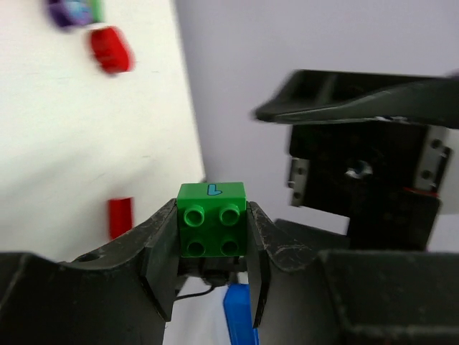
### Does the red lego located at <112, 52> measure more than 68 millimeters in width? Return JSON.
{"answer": false}

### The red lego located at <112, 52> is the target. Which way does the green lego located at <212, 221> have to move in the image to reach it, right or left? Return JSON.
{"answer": "left"}

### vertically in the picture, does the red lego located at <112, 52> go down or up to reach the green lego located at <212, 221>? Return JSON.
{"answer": "down"}

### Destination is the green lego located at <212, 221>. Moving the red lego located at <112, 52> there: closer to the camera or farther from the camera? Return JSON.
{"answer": "closer"}

